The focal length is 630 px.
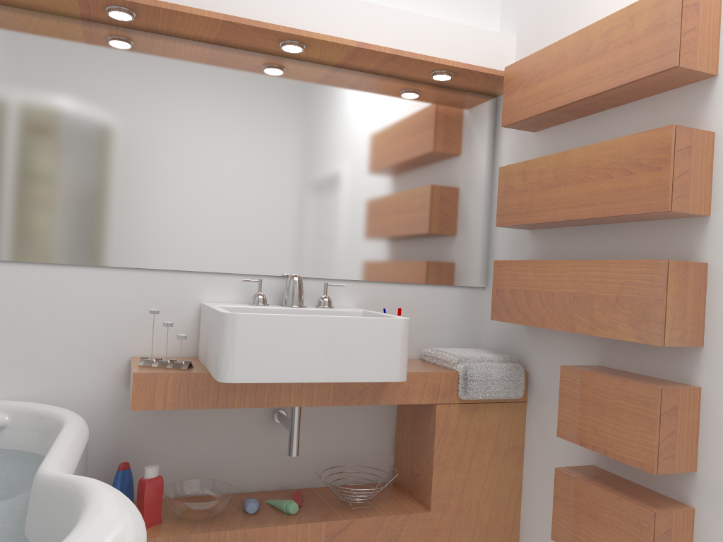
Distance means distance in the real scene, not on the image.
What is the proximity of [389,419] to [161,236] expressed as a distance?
1.23m

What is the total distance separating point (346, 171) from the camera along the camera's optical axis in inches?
104

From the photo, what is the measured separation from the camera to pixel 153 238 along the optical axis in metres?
2.36

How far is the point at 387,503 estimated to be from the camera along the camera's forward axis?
247cm

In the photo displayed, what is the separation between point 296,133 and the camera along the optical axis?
256 cm

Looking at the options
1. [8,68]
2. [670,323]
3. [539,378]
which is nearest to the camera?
[670,323]

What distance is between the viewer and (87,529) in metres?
0.95

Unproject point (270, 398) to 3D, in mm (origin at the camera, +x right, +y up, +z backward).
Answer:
(-318, -443, -2175)

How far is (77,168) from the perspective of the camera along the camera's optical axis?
226 centimetres

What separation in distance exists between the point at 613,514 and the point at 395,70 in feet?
6.03

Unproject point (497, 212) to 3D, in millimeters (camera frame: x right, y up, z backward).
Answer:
(555, 238, -2555)

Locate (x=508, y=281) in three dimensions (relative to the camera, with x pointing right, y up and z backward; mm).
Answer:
(575, -43, -2458)

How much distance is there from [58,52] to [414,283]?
1641 mm

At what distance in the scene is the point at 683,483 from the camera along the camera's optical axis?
1855 millimetres

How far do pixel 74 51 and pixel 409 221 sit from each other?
4.77 feet

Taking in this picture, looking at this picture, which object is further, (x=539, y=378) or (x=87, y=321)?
(x=539, y=378)

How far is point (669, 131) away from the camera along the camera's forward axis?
1772 mm

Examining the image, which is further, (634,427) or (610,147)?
(610,147)

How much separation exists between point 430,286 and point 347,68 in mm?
1003

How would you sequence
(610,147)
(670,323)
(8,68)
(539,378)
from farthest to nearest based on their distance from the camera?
(539,378)
(8,68)
(610,147)
(670,323)

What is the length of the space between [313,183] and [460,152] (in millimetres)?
719

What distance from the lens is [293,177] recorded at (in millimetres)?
2555

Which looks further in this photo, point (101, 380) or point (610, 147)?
point (101, 380)
